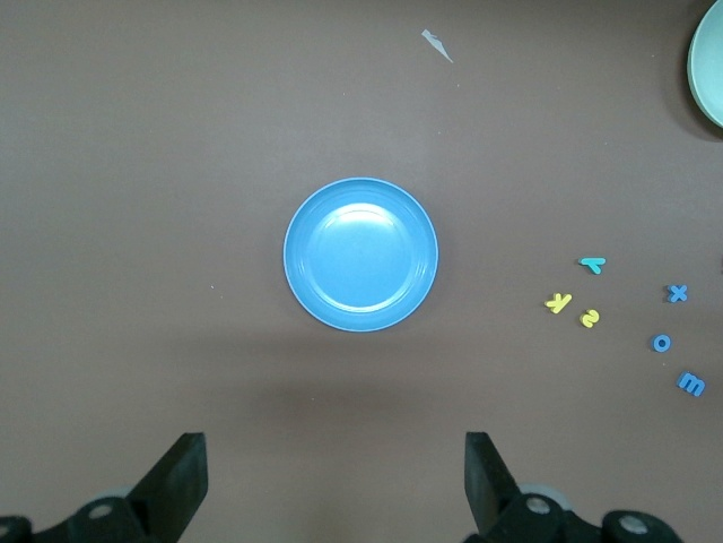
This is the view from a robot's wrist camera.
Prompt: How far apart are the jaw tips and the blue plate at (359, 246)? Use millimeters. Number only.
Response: 424

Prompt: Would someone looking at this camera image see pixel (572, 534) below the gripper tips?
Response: yes

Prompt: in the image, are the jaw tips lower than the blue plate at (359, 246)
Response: yes

